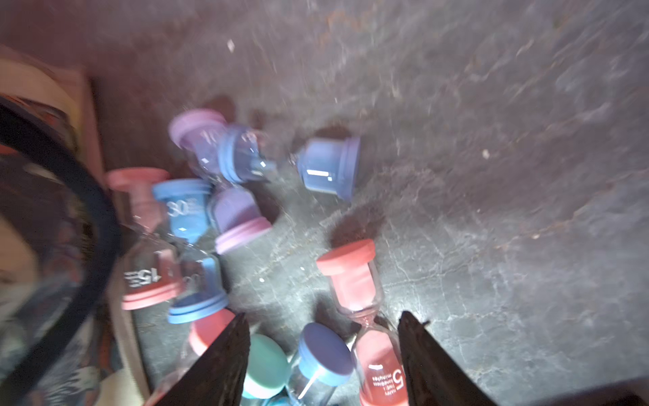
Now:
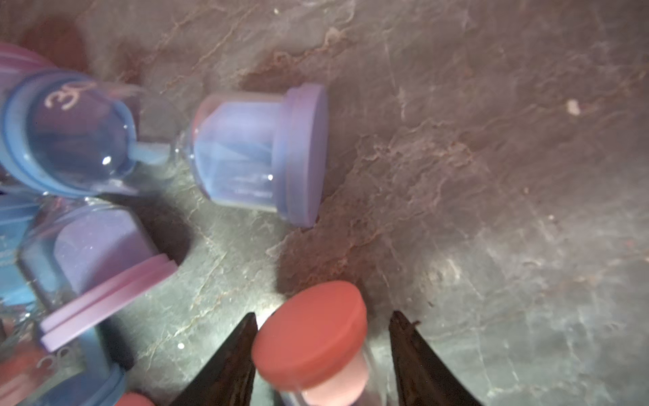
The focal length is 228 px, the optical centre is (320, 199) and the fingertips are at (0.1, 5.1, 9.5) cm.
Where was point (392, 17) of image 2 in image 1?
[393, 106]
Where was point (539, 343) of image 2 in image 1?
[477, 286]
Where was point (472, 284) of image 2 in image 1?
[436, 247]
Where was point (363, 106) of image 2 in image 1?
[377, 147]
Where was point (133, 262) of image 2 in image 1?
[253, 217]
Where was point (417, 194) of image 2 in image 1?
[405, 194]
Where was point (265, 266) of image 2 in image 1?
[318, 231]
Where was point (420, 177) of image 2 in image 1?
[407, 185]
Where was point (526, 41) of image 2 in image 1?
[459, 121]
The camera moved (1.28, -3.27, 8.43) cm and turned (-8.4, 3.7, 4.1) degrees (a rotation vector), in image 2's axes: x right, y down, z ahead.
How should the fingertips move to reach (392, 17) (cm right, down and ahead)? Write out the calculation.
Match in image 1: (393, 106)
Lens distortion: small
Without the rotation = (393, 106) rotated by (8.4, -3.7, -4.1) degrees = (374, 61)
Disparity in y = 61 - 17 = 44 px
Pixels from centre = 61 - 199 = -138 px
Depth = (focal length * move down - pixels from centre * move ahead) / disparity = (228 * (-3.27) - (-138) * 8.43) / 44 = (-745.56 - (-1163.34)) / 44 = 417.78 / 44 = 9.5 cm
Right of the camera ~ 3.0 cm
Down from the camera ~ -7.1 cm
Offset = (right, down, depth) - fingertips = (3.0, -7.1, 9.5) - (0.1, 5.1, 9.5) = (2.9, -12.2, 0.0) cm
Is that point where the fingertips would close? no
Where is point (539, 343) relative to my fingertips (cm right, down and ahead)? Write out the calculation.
Match in image 1: (477, 286)
Lens distortion: small
Without the rotation = (477, 286) rotated by (8.4, -3.7, -4.1) degrees = (455, 237)
Disparity in y = 237 - 343 = -106 px
Pixels from centre = 237 - 199 = 38 px
Depth = (focal length * move down - pixels from centre * move ahead) / disparity = (228 * (-3.27) - 38 * 8.43) / (-106) = (-745.56 - 320.34) / (-106) = -1065.9 / (-106) = 10.1 cm
Right of the camera ~ 9.8 cm
Down from the camera ~ 6.0 cm
Offset = (right, down, depth) - fingertips = (9.8, 6.0, 10.1) - (0.1, 5.1, 9.5) = (9.7, 0.9, 0.6) cm
Is that point where the fingertips would close? no
